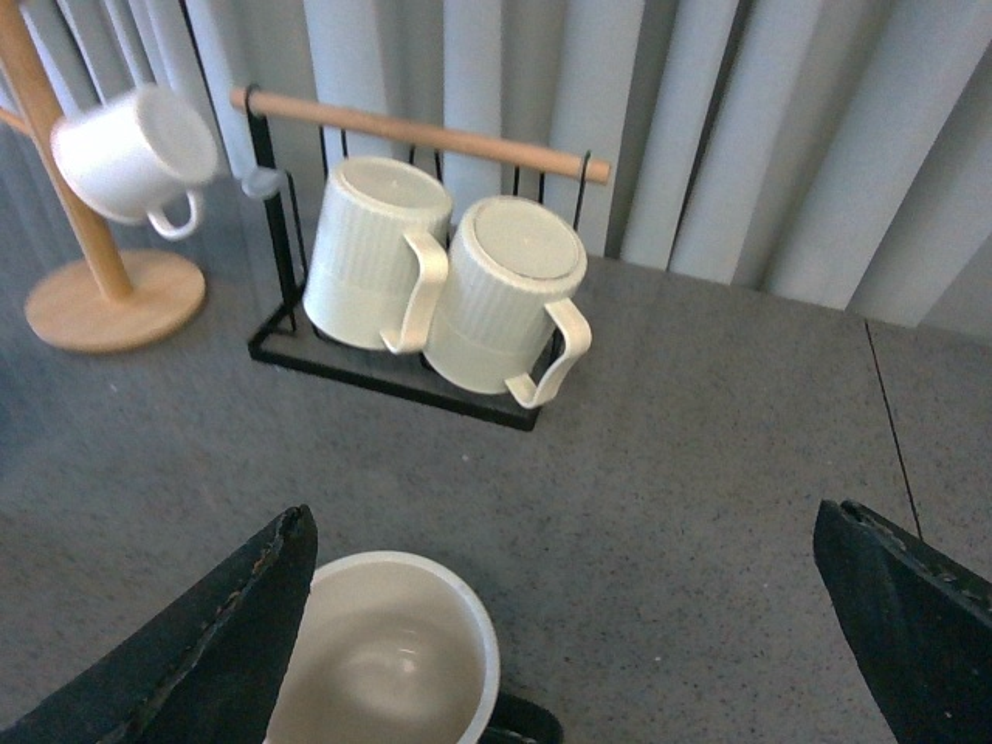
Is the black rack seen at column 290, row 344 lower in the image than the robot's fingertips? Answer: No.
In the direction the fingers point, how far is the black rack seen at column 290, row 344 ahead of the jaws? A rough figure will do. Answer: Approx. 15 in.
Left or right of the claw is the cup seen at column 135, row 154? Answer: Left, that's it.
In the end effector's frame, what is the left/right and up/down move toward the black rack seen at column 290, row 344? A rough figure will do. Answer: You'd move 7 in to the left and 6 in down.
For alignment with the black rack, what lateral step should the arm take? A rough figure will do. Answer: 7 in to the left.
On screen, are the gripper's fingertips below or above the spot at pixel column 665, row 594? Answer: In the 2D image, the gripper's fingertips are above the spot at pixel column 665, row 594.
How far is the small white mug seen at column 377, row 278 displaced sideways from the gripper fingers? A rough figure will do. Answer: 3 in to the left.
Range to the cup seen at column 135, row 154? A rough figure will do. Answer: The cup seen at column 135, row 154 sits about 16 in away.
